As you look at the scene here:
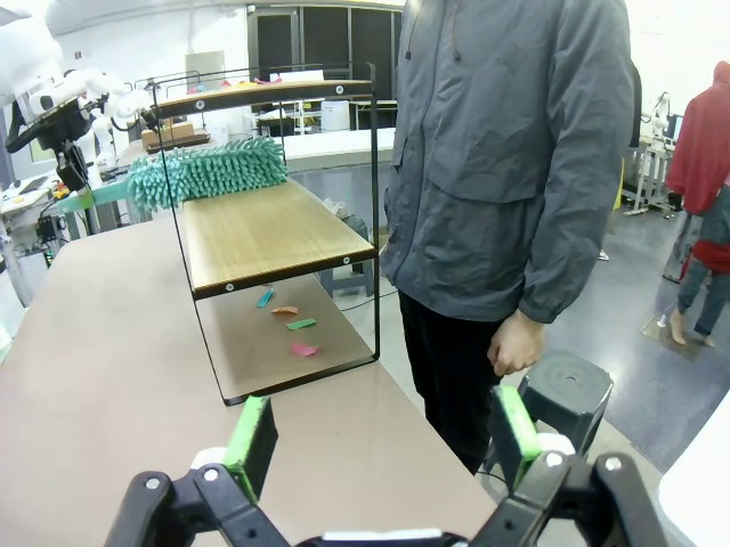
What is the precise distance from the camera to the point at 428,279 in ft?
2.22

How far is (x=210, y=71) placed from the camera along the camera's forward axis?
533.4 cm

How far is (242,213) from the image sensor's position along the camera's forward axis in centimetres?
57.8

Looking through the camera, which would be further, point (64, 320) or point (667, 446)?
point (667, 446)

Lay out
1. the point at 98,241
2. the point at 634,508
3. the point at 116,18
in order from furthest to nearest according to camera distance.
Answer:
the point at 116,18
the point at 98,241
the point at 634,508

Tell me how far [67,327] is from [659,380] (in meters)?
2.08

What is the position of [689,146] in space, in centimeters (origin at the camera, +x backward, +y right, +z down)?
(-137.7, 147.0, -62.9)

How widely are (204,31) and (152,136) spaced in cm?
412.2

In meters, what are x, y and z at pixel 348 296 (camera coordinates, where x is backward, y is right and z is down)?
(-2.403, -0.105, 0.072)

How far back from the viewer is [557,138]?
469 millimetres

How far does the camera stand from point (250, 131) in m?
5.50

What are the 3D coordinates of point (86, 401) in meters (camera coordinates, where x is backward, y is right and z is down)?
(-0.448, -0.378, 0.158)

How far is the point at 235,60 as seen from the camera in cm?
550.2

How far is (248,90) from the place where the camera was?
0.32 metres

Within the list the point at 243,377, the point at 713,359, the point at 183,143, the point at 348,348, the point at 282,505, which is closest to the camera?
the point at 282,505

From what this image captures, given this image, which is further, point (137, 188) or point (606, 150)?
point (137, 188)

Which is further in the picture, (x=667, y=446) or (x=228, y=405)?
(x=667, y=446)

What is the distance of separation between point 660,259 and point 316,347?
3.08 meters

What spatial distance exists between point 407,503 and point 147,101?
259.8 cm

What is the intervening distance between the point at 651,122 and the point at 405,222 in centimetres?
427.7

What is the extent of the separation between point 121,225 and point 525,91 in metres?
2.42

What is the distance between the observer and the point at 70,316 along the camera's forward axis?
2.054 ft

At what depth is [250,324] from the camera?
61.4 cm
